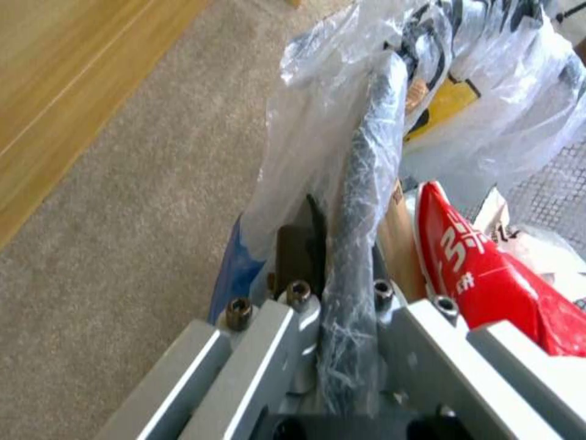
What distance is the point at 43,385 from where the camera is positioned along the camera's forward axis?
12.40 inches

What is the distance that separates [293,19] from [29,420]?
664 mm

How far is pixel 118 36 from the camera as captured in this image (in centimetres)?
40.2

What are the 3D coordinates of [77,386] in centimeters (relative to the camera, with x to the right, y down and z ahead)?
(-23.4, 13.5, 32.4)

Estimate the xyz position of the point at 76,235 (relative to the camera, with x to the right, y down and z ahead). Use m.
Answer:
(-0.271, 0.012, 0.373)

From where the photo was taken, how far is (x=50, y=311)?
1.111 ft

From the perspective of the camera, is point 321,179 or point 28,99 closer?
point 321,179

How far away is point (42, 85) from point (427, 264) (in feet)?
1.401

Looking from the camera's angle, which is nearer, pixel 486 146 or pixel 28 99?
pixel 486 146

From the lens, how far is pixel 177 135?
0.467 meters

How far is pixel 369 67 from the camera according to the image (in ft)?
0.372

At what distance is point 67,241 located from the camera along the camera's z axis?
1.206ft

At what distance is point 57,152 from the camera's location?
368mm

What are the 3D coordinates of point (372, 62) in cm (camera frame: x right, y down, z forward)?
(3.1, -4.6, 11.4)

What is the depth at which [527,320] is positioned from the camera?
0.307ft

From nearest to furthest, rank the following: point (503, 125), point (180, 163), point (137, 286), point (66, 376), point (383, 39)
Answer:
point (383, 39)
point (503, 125)
point (66, 376)
point (137, 286)
point (180, 163)

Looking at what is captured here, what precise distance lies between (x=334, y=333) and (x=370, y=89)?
0.064m

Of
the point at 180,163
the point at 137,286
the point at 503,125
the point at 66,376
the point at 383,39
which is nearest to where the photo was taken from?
the point at 383,39

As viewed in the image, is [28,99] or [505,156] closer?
[505,156]

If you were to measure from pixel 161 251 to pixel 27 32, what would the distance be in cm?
25.1

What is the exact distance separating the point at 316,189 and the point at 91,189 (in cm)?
38.7

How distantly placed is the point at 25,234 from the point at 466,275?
17.97 inches

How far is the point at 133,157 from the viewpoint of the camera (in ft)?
1.418
